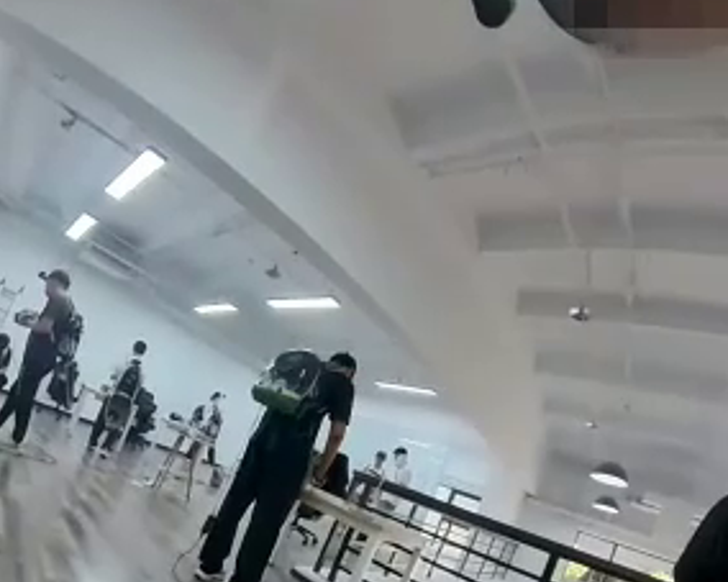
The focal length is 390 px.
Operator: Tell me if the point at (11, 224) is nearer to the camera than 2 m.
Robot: No.
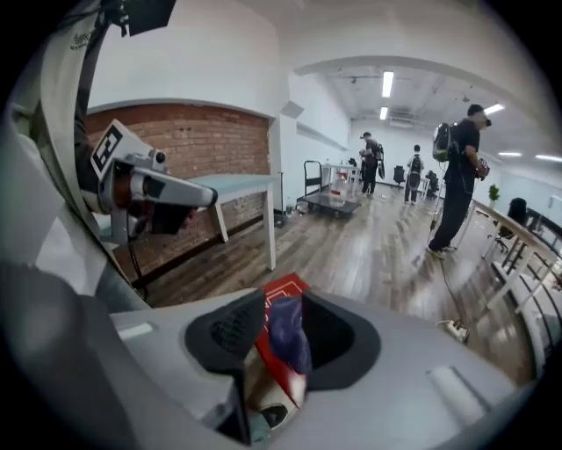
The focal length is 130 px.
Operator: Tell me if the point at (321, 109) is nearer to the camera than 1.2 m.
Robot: No.
